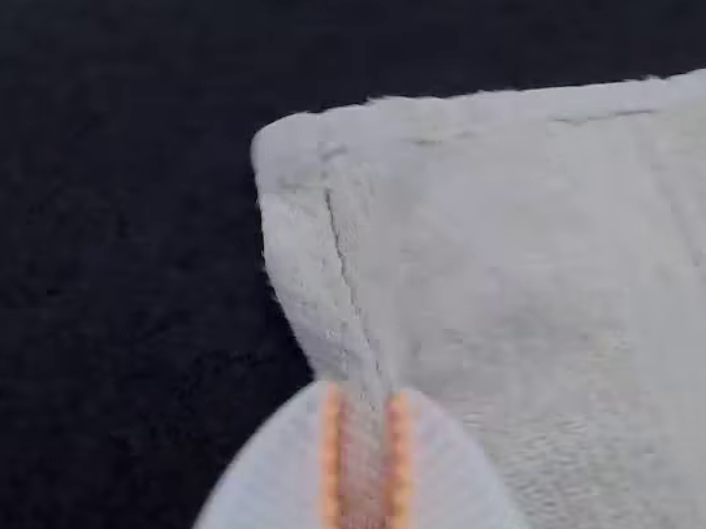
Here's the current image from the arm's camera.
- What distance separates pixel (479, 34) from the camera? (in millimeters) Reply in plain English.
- Measured from the camera, pixel (479, 34) is 153 millimeters away.
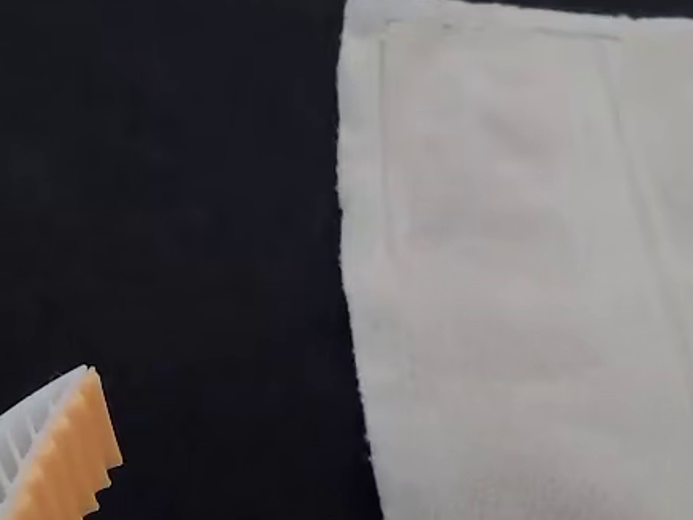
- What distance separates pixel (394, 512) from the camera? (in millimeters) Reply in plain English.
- Measured from the camera, pixel (394, 512) is 195 millimeters away.
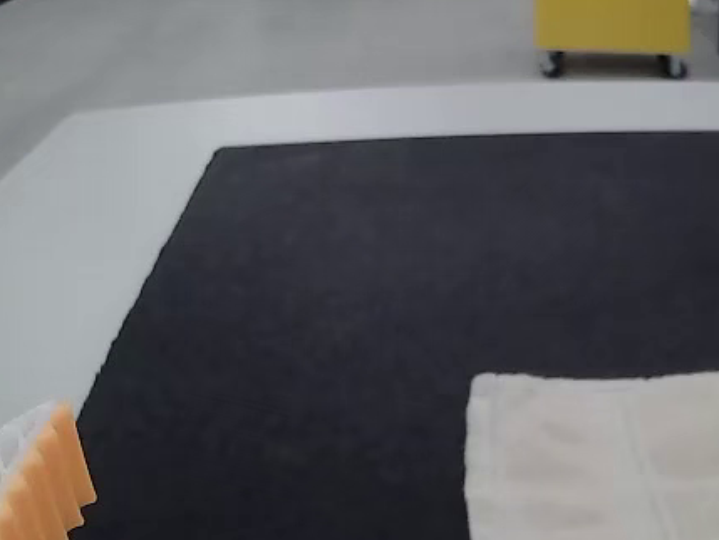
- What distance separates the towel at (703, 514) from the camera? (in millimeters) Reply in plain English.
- Measured from the camera, the towel at (703, 514) is 385 millimeters away.
